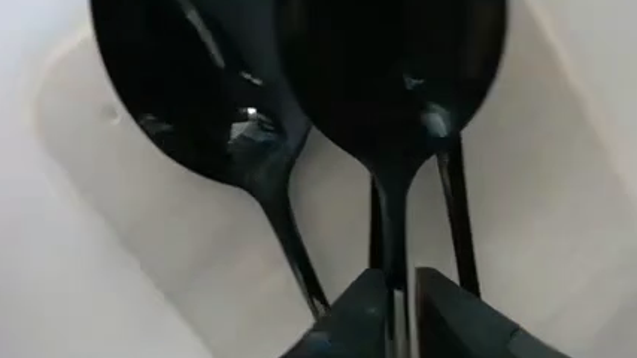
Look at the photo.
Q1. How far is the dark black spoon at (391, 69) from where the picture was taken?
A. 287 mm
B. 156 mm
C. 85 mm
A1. C. 85 mm

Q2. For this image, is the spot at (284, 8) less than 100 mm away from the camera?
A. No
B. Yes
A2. B. Yes

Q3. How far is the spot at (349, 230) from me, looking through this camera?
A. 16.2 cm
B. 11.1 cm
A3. B. 11.1 cm

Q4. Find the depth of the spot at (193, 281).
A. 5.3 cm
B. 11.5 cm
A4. B. 11.5 cm

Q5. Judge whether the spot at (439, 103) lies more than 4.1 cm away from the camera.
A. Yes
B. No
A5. A. Yes

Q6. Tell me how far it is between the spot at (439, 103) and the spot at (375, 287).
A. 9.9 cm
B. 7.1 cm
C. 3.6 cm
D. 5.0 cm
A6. C. 3.6 cm

